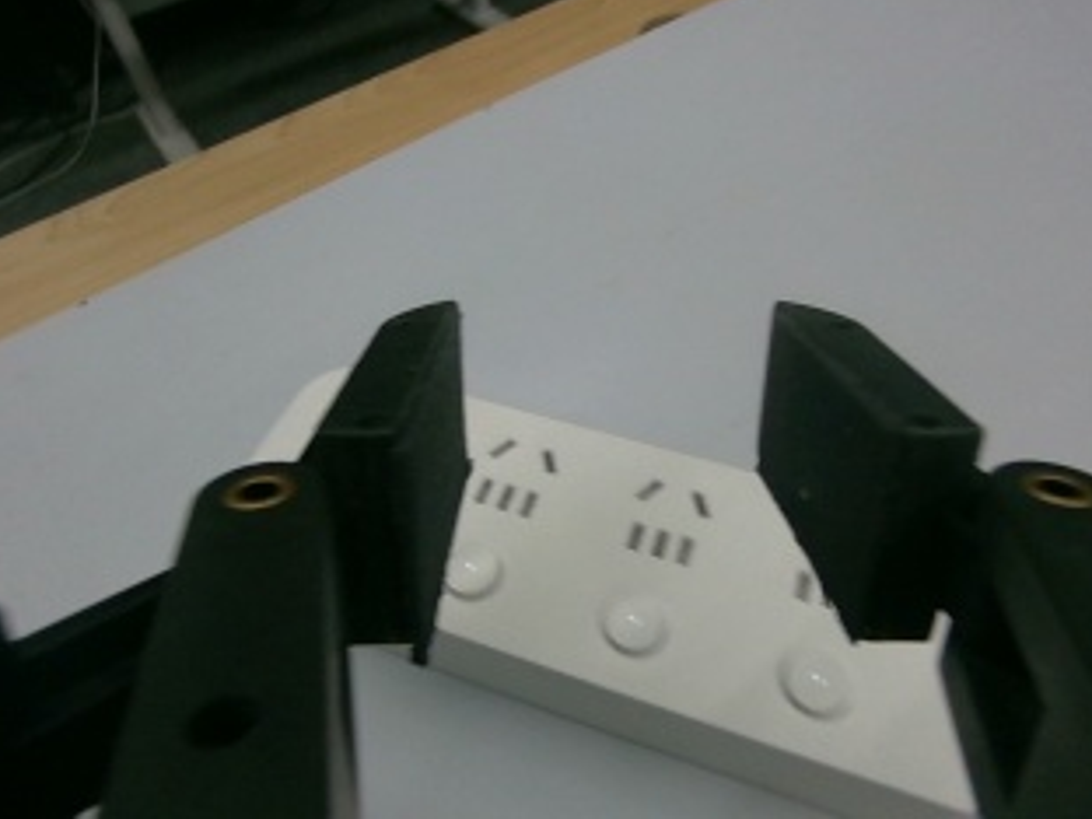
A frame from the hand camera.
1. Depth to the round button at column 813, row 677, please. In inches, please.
6.7 inches
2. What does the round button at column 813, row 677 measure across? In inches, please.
0.6 inches
